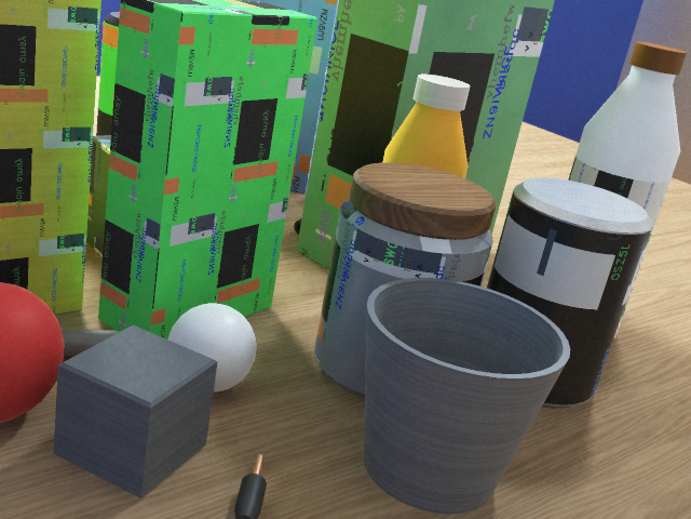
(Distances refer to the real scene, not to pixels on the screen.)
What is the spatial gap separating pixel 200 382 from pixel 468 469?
0.115 m

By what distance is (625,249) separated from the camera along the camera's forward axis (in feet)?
1.327

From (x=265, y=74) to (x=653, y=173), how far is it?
0.793 feet

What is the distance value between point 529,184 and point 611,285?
6.9 cm

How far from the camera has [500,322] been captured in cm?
37.7

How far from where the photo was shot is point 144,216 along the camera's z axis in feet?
1.305

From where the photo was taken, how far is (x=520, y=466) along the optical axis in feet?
1.265

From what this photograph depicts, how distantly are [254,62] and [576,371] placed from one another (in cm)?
23.1

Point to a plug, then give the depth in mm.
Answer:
[252,492], 318 mm

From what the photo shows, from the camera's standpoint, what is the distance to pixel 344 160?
53.2cm

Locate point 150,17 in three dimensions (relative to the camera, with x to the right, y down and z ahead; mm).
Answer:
(-88, -109, 366)

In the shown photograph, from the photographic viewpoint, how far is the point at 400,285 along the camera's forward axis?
1.208 ft

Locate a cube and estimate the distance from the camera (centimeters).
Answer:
(133, 408), 30.5 centimeters

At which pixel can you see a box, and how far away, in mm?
(200, 157), 396 mm

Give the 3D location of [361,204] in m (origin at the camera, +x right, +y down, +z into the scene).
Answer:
(0.008, -0.026, 0.389)

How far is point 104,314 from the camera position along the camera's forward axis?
435 millimetres

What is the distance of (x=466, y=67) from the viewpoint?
533 millimetres

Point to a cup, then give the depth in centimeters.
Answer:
(445,409), 31.3 centimeters
